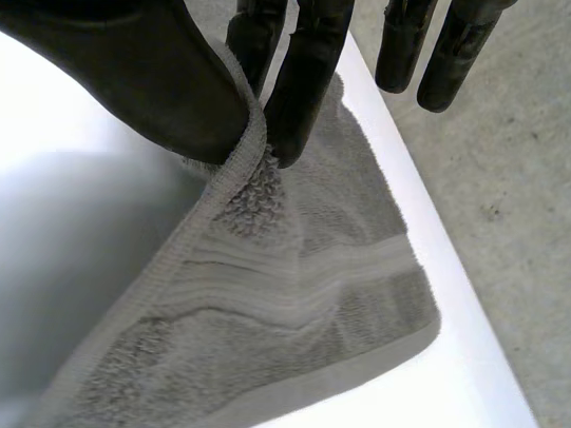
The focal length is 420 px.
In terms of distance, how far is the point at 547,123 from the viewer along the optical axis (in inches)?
22.78

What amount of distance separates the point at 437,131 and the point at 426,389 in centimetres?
42.5

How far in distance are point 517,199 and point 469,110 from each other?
0.501 ft

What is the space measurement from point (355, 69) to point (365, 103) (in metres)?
0.08

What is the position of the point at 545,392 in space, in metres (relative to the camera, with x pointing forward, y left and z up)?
(0.578, -0.351, -0.242)

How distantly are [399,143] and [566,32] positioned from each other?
0.864ft

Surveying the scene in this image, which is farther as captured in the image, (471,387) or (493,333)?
(493,333)

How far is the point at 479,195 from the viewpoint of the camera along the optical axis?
0.63 m

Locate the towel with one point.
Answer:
[276, 296]

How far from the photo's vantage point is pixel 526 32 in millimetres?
594

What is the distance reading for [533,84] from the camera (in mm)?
588

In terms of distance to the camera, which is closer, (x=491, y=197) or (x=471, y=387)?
(x=471, y=387)

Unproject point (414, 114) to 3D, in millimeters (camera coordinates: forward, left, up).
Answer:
(690, -213, 166)

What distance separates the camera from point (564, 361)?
0.57 metres

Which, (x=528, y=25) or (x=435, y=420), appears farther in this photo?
(x=528, y=25)

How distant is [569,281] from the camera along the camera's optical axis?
56.3 centimetres

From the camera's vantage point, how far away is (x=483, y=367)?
1.694 feet

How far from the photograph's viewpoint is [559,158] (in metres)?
0.57
